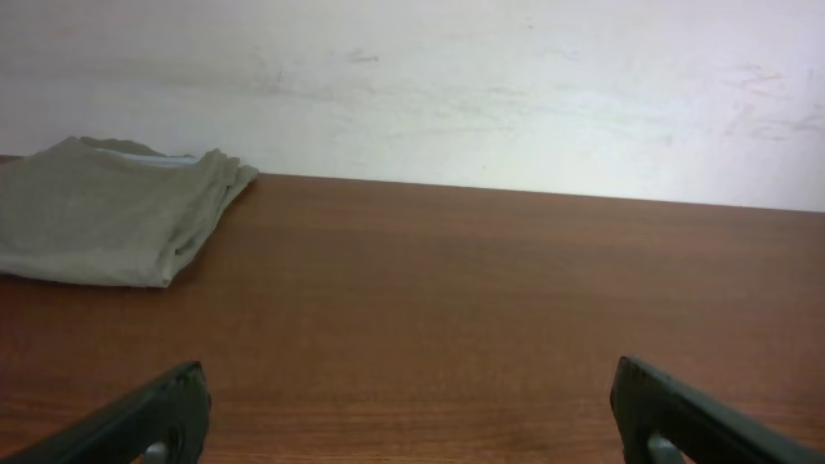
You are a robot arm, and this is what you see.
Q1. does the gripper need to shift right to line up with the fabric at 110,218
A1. No

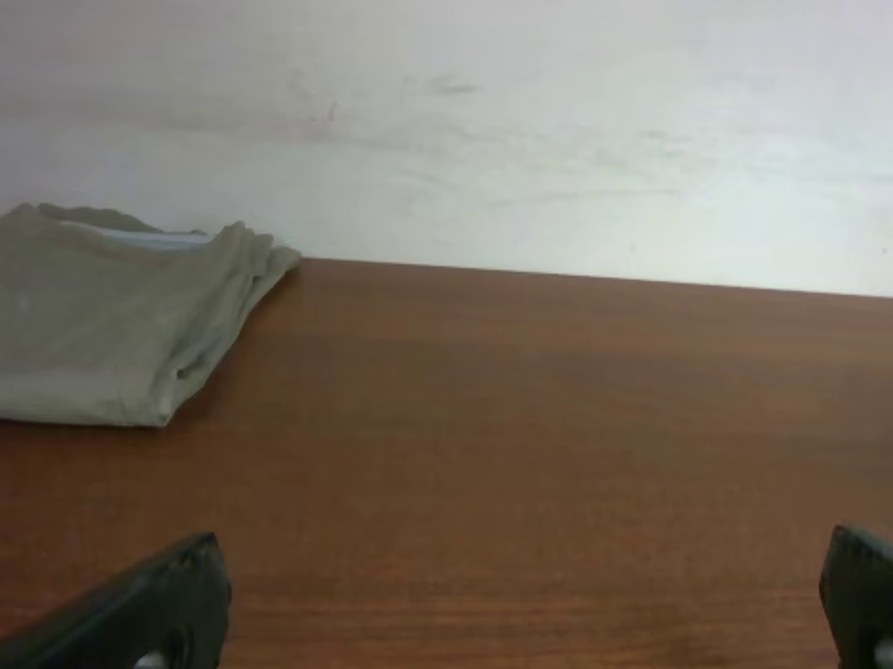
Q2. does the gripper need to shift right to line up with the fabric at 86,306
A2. No

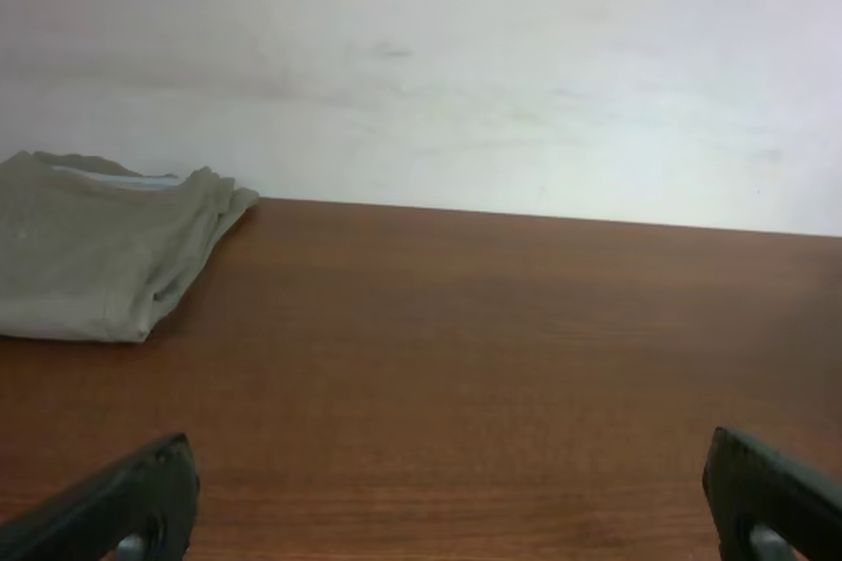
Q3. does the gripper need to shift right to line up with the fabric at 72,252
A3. No

